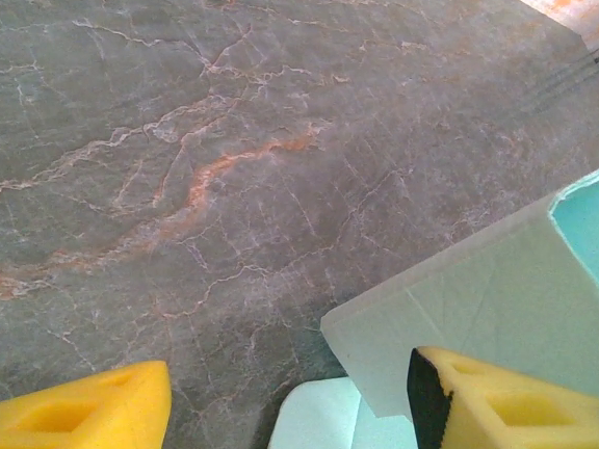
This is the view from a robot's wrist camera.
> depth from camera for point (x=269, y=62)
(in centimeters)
21.4 cm.
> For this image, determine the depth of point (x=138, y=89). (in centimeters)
16.4 cm.
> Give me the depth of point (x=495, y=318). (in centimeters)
10.2 cm.
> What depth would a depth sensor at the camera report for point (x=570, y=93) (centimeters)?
48.9 cm.
